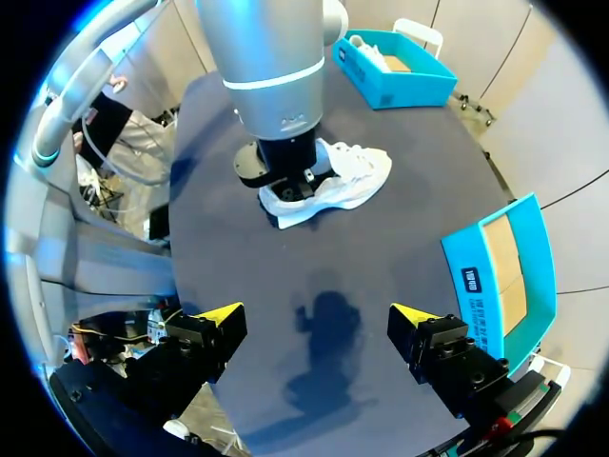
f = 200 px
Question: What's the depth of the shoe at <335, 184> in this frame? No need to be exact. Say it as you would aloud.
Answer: thirty-five centimetres

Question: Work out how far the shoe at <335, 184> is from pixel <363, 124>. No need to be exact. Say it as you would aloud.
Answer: twenty-seven centimetres

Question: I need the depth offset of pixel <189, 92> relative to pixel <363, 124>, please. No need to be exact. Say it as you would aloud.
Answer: ten centimetres

